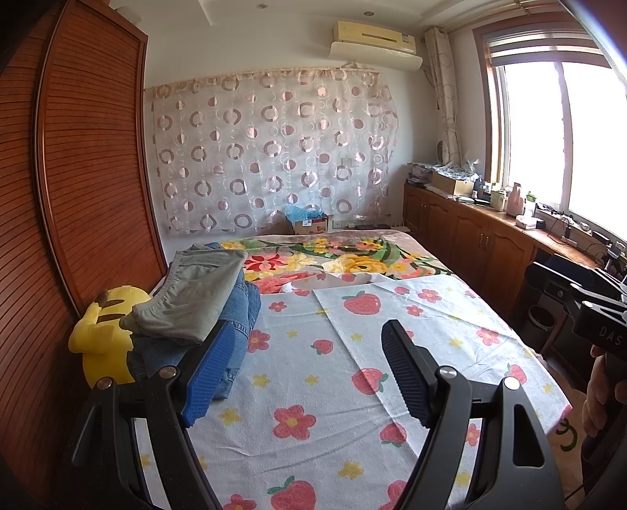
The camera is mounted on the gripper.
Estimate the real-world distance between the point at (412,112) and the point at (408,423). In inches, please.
94.3 in
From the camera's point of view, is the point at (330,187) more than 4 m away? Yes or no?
no
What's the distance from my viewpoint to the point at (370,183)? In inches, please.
80.1 in
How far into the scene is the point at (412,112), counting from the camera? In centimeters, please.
178.8 cm
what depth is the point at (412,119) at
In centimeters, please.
181.6 cm
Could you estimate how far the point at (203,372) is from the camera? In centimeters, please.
7.8 cm
